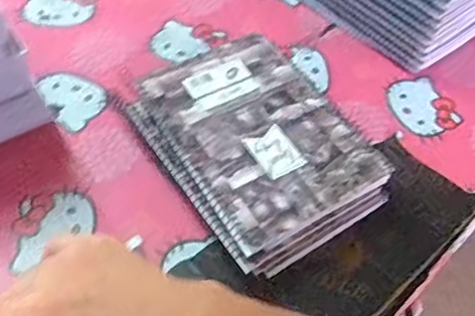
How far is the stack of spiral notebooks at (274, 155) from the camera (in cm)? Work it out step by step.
Opposite edges: (189, 59), (328, 242)
Physical span ≈ 21.3 cm
Apparent span = √((328 - 189)² + (242 - 59)²) = 230 px
Focal length ≈ 590 px
Distance = focal length · physical span / apparent span = 590 · 21.3 / 230 = 54.6 cm
